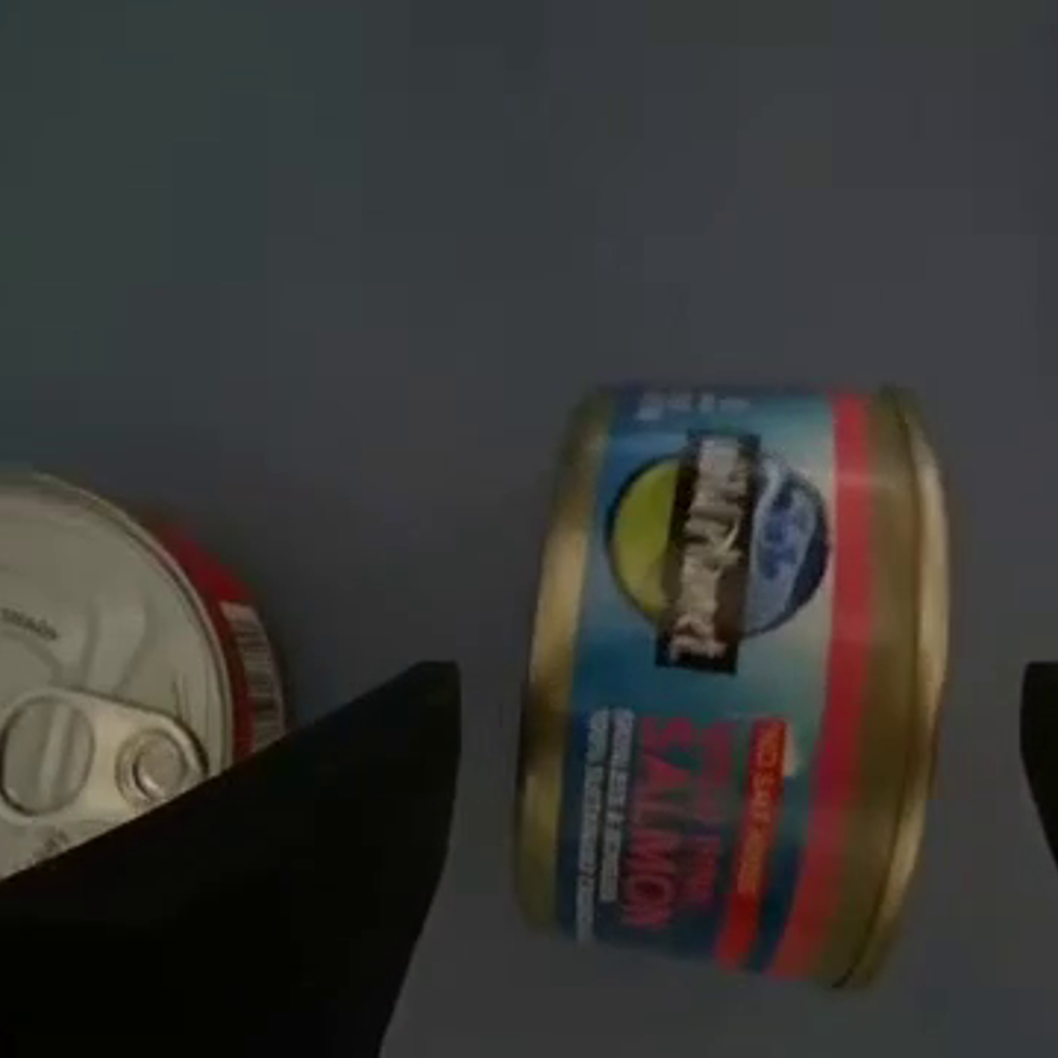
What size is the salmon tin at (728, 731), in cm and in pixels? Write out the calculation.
Physical size ≈ 6.9 cm
Edges: (700, 958), (771, 392)
Apparent size = √((771 − 700)² + (958 − 392)²) = 570 px
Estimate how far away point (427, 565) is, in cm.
18.1
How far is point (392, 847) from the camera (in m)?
0.083
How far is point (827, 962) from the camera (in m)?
0.111
